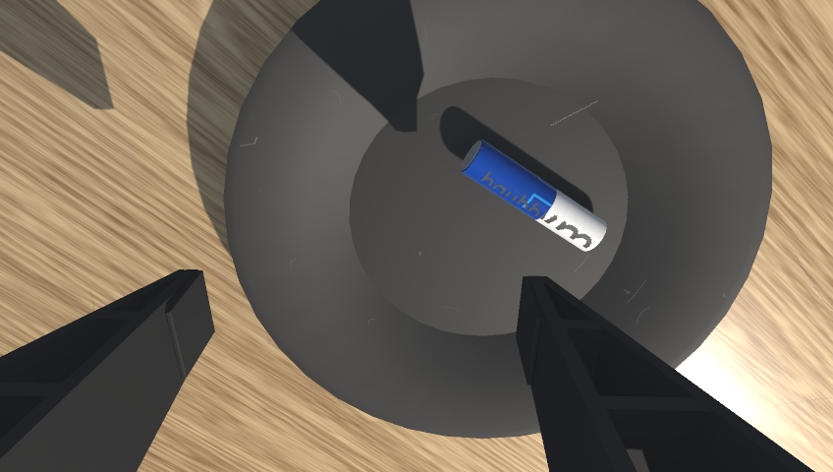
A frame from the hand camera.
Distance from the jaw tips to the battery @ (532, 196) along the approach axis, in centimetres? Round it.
3
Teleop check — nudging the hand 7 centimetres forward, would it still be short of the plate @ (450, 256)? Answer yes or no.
no
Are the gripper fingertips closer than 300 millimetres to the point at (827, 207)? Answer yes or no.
yes
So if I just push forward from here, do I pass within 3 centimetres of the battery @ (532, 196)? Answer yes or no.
no
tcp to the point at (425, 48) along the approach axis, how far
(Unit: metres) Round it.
0.04
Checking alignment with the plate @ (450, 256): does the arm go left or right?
right
